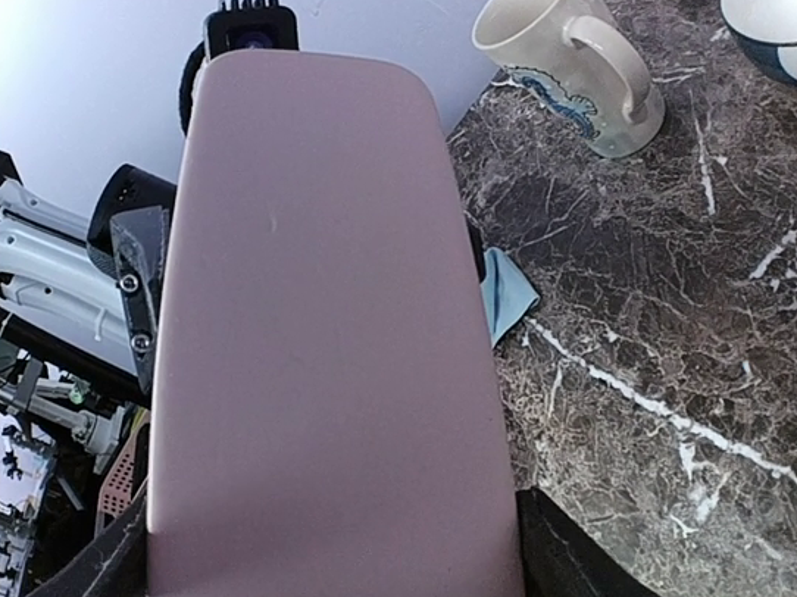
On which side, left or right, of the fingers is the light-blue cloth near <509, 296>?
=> right
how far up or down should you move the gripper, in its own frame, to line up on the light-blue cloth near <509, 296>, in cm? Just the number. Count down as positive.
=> 9.5
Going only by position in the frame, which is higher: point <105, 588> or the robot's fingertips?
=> the robot's fingertips
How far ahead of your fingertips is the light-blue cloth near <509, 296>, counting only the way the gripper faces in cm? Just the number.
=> 26.3
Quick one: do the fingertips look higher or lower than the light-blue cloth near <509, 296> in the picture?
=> lower
